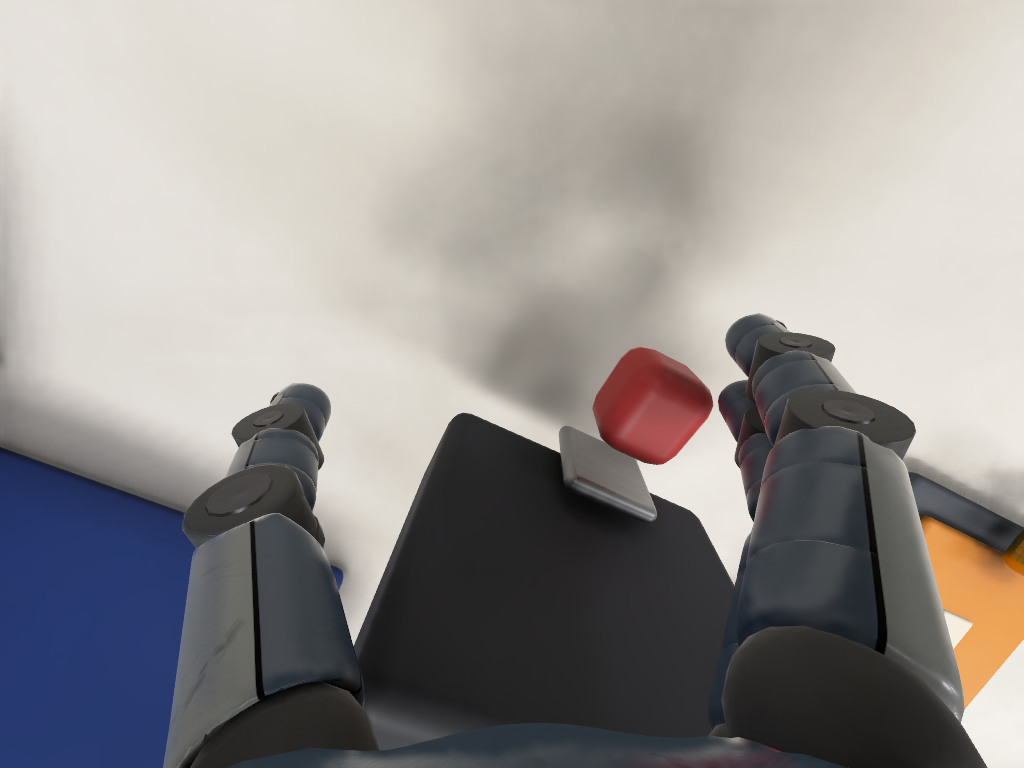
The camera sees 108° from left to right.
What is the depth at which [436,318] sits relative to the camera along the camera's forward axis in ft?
0.752

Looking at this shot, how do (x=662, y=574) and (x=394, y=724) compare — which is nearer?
(x=394, y=724)

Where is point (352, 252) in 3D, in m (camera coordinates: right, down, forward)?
(-0.092, -0.075, 0.215)

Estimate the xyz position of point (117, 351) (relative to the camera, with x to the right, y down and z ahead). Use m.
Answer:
(-0.264, -0.022, 0.251)

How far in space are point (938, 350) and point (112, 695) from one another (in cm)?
51.6

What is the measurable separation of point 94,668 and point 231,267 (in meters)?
0.245

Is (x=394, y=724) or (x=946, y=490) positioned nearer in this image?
(x=394, y=724)

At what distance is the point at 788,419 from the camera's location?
0.227 ft

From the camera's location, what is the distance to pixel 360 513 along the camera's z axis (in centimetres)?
30.2

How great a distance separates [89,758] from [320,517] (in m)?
0.153

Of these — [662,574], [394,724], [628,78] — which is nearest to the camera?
[394,724]

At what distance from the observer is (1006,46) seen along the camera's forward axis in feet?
0.535

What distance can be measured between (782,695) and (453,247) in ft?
0.701

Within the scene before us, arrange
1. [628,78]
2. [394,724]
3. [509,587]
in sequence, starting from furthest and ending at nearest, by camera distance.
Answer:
1. [628,78]
2. [509,587]
3. [394,724]

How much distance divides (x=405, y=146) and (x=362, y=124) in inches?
0.90

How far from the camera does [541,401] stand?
0.250 m

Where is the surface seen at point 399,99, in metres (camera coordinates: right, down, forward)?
(-0.055, -0.139, 0.183)

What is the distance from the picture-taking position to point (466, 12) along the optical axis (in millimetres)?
168

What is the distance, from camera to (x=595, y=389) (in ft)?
0.800

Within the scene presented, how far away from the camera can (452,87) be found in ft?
0.589

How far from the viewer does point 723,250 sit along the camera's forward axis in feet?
0.670

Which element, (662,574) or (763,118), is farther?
(763,118)

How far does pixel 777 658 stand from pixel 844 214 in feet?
0.798
